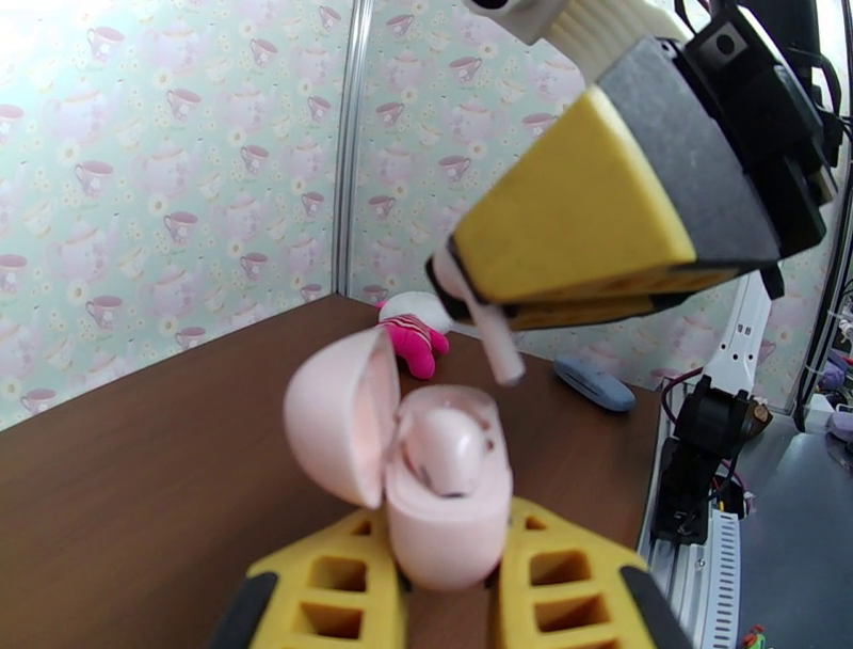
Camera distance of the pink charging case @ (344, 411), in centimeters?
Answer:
I'd estimate 6.4 cm.
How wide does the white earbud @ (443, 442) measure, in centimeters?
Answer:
It's about 1.2 cm across.
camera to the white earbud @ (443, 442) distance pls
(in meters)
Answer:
Maybe 0.065 m.
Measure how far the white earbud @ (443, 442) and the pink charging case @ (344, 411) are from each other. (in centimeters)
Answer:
That's roughly 1.5 cm.
